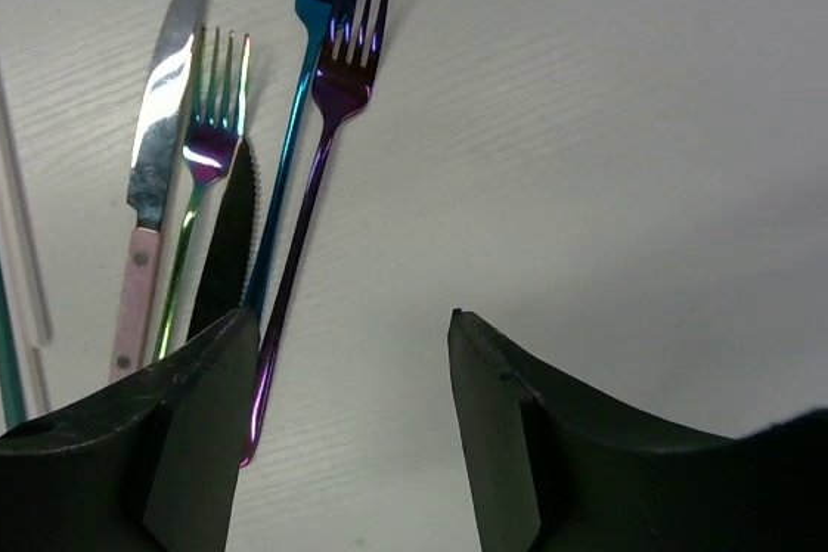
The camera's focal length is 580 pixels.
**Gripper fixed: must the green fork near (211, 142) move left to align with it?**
No.

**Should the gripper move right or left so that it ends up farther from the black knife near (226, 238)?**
Right.

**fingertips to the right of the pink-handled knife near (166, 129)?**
Yes.

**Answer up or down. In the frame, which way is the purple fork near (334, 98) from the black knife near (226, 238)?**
Up.

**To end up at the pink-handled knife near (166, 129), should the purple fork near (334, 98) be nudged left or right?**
Left.

